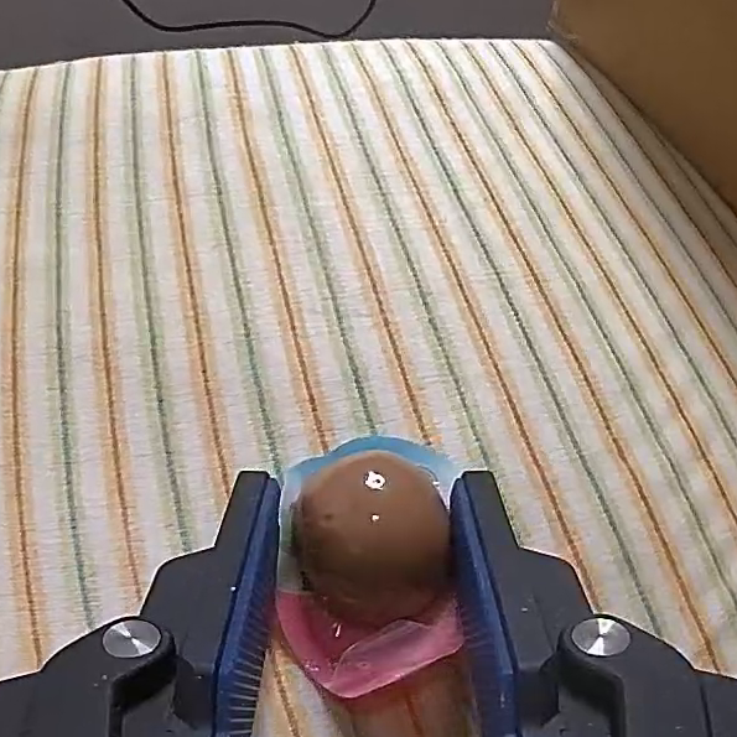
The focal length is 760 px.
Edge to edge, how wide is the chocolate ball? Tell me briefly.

Maybe 1.0 in.

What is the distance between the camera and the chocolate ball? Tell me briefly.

Somewhere near 4.3 in.

